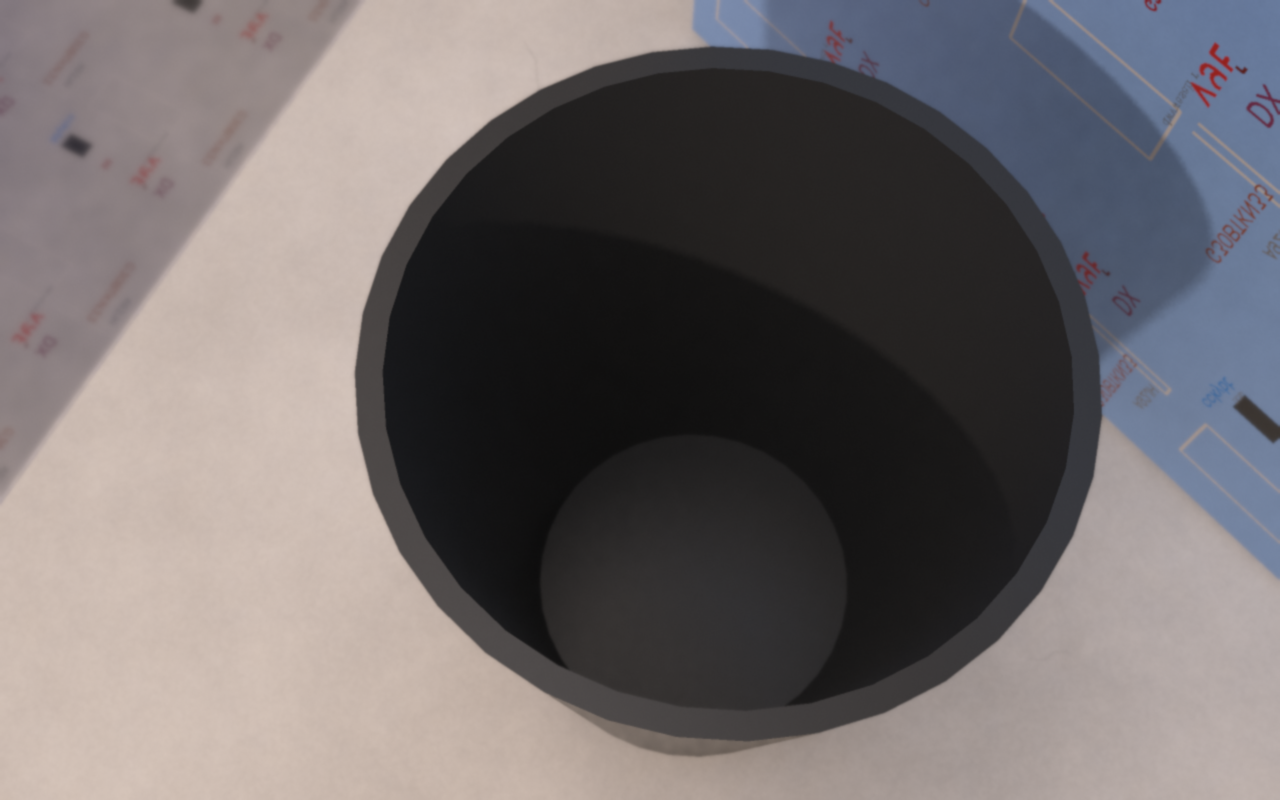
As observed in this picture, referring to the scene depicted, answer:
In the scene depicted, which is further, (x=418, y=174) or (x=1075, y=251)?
(x=418, y=174)

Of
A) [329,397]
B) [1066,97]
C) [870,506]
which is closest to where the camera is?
[1066,97]

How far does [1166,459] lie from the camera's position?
0.857 feet

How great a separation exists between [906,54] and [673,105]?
0.07 m

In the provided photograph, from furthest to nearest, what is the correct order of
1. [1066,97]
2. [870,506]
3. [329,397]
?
[329,397]
[870,506]
[1066,97]

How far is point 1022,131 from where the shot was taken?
0.23 m

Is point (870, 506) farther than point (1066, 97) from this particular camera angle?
Yes

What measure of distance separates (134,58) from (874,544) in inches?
50.03

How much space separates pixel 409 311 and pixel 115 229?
1216mm

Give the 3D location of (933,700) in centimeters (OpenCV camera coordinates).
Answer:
(4.8, 4.9, 25.1)

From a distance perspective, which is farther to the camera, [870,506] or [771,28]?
[771,28]

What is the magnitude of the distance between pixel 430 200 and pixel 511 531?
7.1 cm

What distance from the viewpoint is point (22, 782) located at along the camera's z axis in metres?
0.25

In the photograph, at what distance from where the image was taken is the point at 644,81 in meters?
0.18

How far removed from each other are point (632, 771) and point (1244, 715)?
3.92 inches

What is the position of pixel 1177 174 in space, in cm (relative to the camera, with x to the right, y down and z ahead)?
(7.2, -3.0, 20.9)

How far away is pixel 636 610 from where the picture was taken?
252mm

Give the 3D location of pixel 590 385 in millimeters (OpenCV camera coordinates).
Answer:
(-8, -2, 237)

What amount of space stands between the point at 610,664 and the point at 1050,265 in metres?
0.11

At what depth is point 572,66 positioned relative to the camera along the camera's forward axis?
0.29 meters

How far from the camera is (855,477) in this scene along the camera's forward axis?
0.24m

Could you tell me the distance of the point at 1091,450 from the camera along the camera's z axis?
0.16 m

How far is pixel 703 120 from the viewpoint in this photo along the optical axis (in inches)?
7.43
